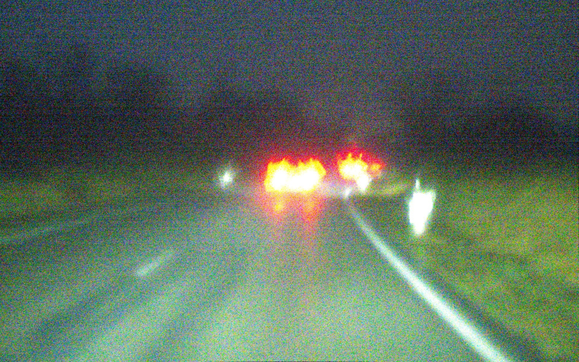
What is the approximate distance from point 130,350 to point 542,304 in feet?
17.1

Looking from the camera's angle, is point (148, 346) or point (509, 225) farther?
point (509, 225)

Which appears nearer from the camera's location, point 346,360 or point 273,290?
point 346,360

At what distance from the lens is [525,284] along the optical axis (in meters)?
13.9

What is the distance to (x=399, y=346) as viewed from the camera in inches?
351

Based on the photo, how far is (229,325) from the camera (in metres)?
9.72

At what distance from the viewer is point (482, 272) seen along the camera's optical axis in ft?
49.7

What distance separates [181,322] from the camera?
391 inches

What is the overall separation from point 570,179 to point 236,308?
57.1 ft

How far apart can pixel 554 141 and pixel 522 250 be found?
10.2 meters

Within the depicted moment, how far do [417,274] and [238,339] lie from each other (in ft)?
21.4

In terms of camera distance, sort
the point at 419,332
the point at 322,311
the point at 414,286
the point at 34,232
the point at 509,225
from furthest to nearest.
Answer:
1. the point at 509,225
2. the point at 34,232
3. the point at 414,286
4. the point at 322,311
5. the point at 419,332

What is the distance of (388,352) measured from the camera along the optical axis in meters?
8.11

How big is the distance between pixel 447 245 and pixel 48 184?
811 inches

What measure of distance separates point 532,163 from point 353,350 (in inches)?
894

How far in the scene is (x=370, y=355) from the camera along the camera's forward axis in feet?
27.2

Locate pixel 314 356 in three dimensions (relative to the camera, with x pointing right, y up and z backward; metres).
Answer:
(0.21, -1.39, -8.08)

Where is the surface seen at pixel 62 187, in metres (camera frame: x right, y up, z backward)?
(-8.32, -0.39, -38.28)

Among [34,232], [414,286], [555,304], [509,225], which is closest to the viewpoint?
[555,304]

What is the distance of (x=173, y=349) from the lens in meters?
8.44

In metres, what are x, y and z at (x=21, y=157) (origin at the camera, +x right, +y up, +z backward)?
(-10.37, 0.79, -40.32)

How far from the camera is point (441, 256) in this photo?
17.1 m

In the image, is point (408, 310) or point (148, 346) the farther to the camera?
point (408, 310)
